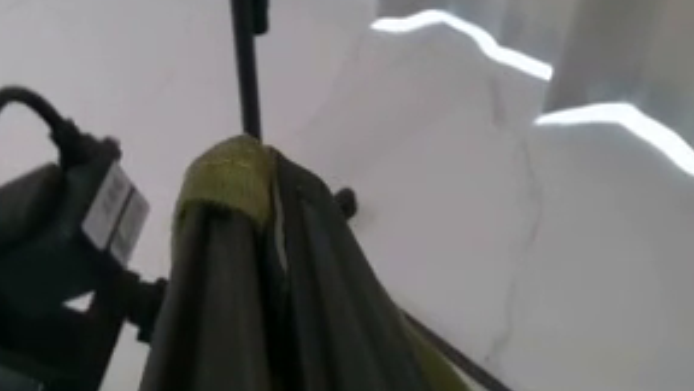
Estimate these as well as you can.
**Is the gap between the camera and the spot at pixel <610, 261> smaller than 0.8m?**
Nope

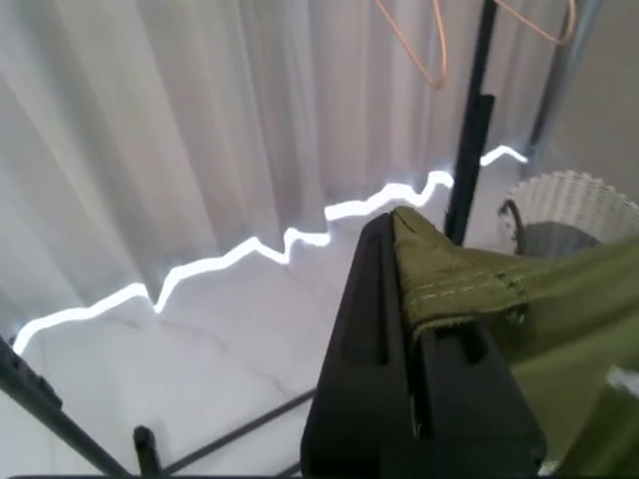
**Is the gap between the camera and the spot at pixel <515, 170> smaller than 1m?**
Nope

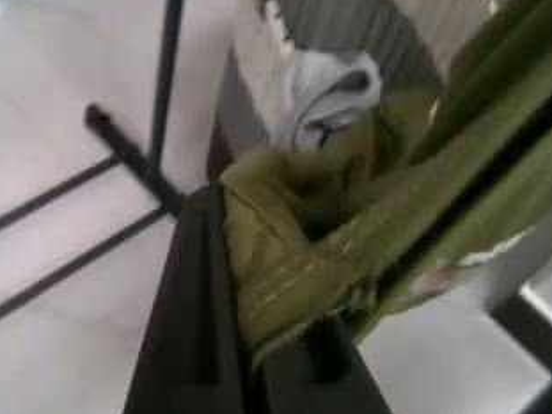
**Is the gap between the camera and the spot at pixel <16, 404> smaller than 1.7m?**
Yep

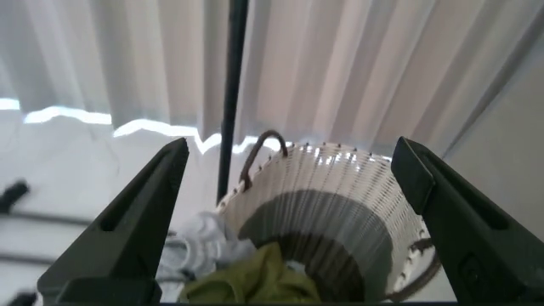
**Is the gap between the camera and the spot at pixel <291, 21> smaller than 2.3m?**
Yep

